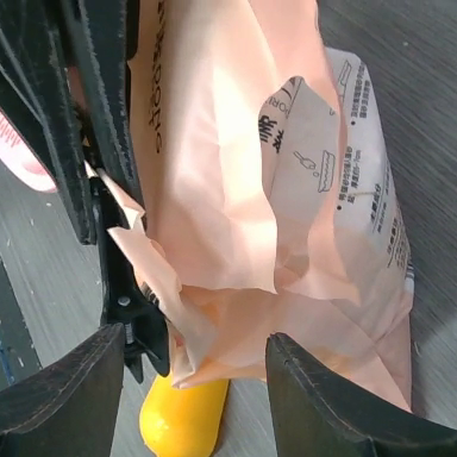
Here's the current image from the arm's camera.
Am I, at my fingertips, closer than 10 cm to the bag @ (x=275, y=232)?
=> Yes.
